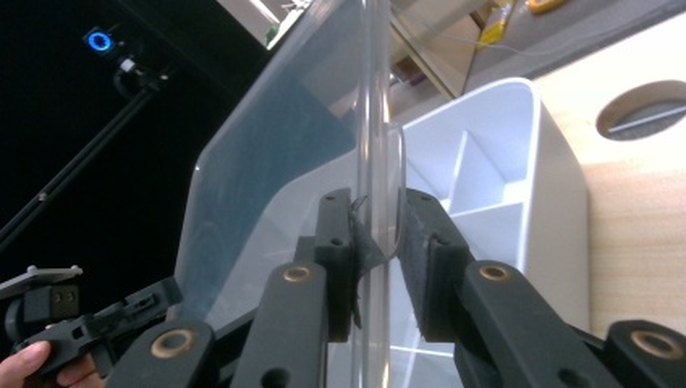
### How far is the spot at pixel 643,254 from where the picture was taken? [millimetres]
178 mm.

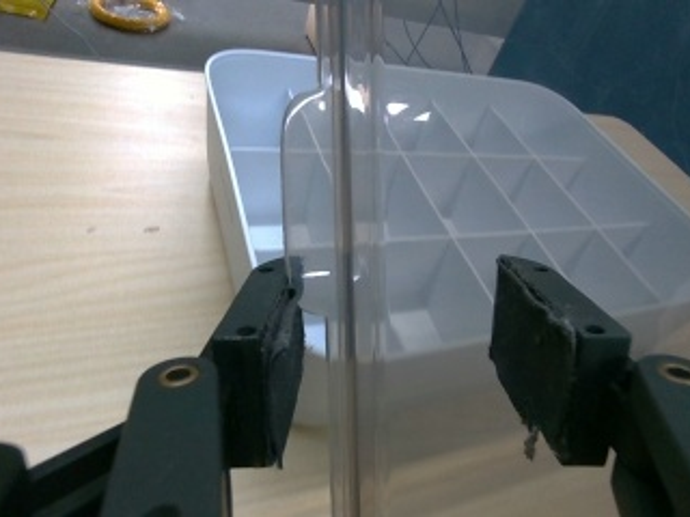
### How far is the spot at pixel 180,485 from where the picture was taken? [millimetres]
48 mm.

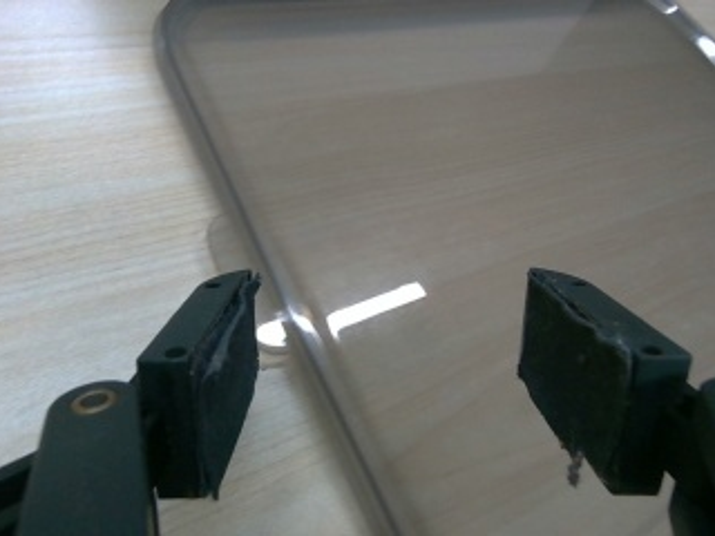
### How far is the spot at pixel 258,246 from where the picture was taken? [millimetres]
144 mm.

